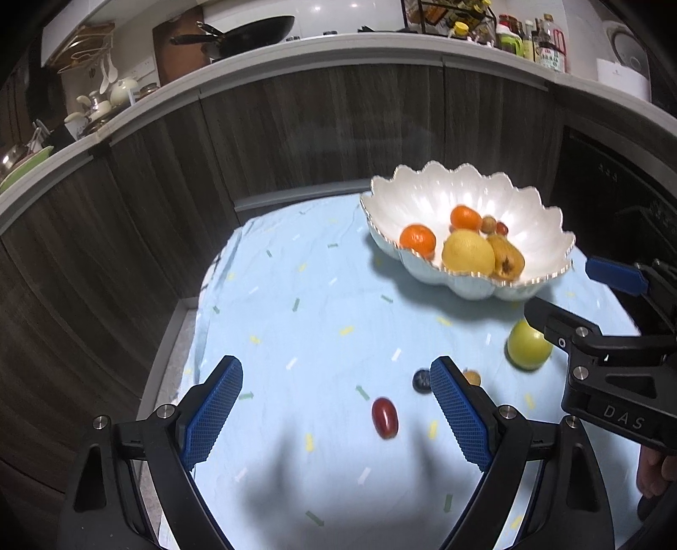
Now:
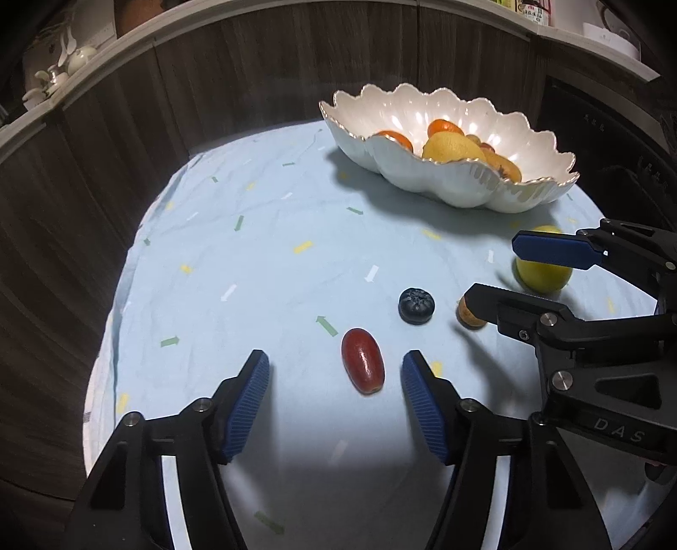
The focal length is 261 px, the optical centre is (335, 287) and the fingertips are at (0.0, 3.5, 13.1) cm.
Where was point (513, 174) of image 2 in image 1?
[516, 264]
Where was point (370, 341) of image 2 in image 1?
[390, 406]
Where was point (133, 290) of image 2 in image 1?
[207, 351]
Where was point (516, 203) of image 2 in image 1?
[514, 295]
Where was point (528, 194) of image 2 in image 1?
[524, 289]
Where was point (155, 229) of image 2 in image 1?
[221, 298]
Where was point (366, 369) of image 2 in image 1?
[387, 424]
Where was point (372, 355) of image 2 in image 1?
[391, 415]
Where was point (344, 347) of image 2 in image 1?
[373, 409]
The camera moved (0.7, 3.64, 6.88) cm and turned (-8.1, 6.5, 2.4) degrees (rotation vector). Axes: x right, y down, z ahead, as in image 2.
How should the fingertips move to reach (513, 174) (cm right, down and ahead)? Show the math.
In image 1: (516, 264)
Lens distortion: too large to triangulate
Estimated depth ~ 18.1 cm
Right of the camera ~ 16.4 cm
Down from the camera ~ -10.5 cm
From the fingertips = (right, down, depth) - fingertips = (16.4, -10.5, 18.1) - (0.0, 3.5, 13.1) = (16.4, -14.0, 5.0) cm
Between the fingers? no
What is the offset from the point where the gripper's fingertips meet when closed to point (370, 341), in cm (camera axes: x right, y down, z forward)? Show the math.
In image 1: (390, 406)
Lens distortion: too large to triangulate
Estimated depth ~ 12.7 cm
Right of the camera = (x - centre x) * depth / focal length = (370 - 335) * 12.7 / 261 = 1.7 cm
Down from the camera = (y - centre y) * depth / focal length = (341 - 287) * 12.7 / 261 = 2.6 cm
From the fingertips = (right, down, depth) - fingertips = (1.7, 2.6, 12.7) - (0.0, 3.5, 13.1) = (1.7, -0.9, -0.4) cm
Between the fingers? yes
